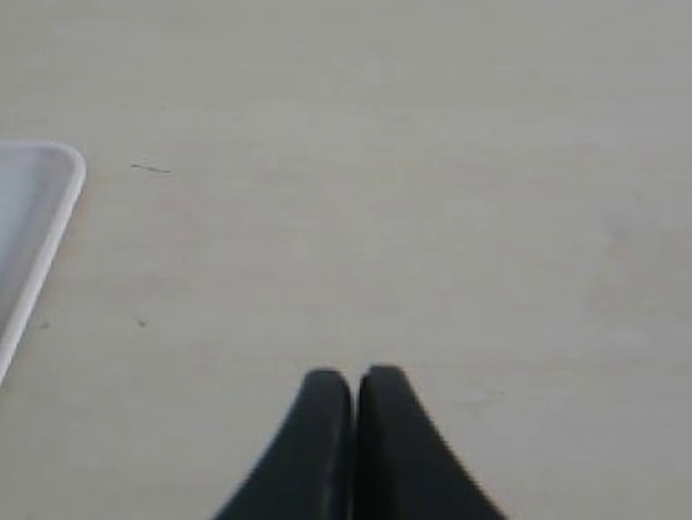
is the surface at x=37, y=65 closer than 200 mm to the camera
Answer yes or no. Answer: no
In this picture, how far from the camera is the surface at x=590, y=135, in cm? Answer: 49.1
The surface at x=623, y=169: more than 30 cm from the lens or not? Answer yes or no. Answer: yes
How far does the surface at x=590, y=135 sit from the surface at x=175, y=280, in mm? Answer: 239
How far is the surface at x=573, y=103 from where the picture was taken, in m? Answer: 0.518
